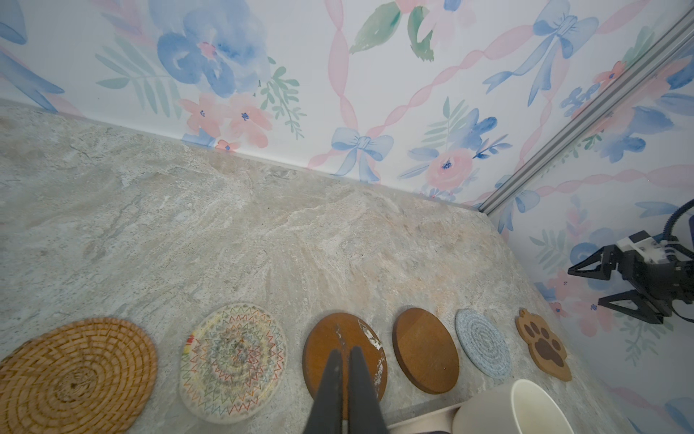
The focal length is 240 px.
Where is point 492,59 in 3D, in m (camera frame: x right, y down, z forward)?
(0.286, -0.291, 0.461)

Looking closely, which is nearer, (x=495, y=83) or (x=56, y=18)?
(x=56, y=18)

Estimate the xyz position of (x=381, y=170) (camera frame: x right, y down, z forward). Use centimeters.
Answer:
(9.8, -12.1, 59.7)

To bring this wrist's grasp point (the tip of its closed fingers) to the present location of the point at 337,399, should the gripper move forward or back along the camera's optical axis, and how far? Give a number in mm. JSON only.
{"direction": "back", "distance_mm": 25}

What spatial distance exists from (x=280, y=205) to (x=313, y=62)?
0.747ft

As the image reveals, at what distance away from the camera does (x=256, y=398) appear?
24.1cm

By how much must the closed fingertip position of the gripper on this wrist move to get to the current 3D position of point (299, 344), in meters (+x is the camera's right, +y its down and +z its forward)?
(-0.050, 0.087, 0.201)

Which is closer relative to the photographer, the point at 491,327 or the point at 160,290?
the point at 160,290

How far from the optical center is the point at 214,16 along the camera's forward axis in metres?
0.33

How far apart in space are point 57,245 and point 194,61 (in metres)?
0.28

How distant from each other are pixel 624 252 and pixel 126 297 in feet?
2.60

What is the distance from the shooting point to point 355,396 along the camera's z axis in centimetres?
6.9

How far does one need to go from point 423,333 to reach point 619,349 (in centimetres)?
50.3

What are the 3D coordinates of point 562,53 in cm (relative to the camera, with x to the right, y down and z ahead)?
(43.8, -31.3, 48.0)

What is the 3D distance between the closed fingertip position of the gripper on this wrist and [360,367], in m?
0.02

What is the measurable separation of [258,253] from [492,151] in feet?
2.06

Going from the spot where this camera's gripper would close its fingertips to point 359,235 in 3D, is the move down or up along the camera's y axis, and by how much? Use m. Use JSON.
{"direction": "up", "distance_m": 0.028}

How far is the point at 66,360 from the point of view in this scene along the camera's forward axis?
20.3 cm

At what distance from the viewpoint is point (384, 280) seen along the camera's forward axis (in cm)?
41.5

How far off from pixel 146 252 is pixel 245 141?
0.847 ft

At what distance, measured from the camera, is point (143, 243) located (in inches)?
11.41

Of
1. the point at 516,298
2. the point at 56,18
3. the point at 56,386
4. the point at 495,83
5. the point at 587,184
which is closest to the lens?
the point at 56,386

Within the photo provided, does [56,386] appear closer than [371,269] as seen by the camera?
Yes

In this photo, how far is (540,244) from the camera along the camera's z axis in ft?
2.19

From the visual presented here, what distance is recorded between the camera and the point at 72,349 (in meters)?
0.21

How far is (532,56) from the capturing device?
0.47 m

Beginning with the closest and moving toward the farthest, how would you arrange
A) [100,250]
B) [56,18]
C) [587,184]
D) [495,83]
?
1. [100,250]
2. [56,18]
3. [495,83]
4. [587,184]
